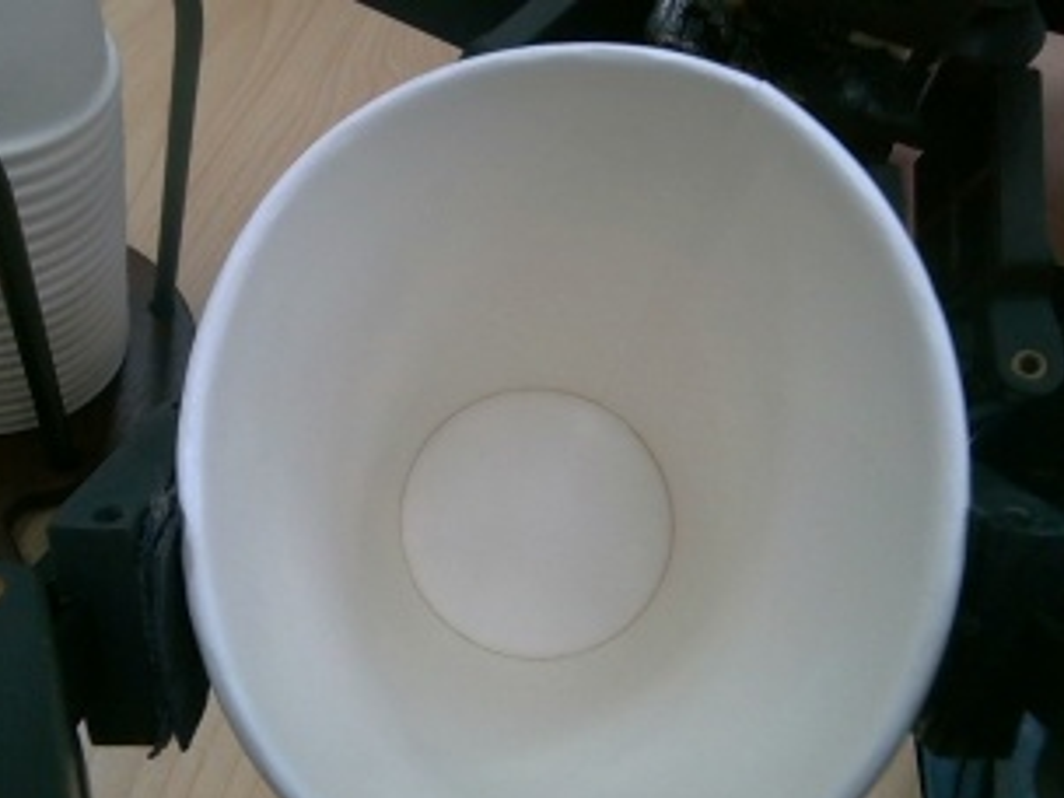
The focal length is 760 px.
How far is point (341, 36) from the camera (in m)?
0.404
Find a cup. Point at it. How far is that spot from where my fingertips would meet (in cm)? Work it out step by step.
Where the fingertips would meet: at (505, 433), depth ≈ 11.2 cm
Cup: at (537, 526), depth ≈ 11.5 cm
Ahead = object depth - fingertip depth = 11.5 - 11.2 = 0.3 cm
Right of the fingertips ≈ 0.5 cm
Down from the fingertips ≈ 1.4 cm
Total distance = √(ahead² + right² + down²) = √(0.3² + 0.5² + 1.4²) = 1.5 cm
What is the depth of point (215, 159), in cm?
32.3
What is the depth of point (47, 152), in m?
0.154
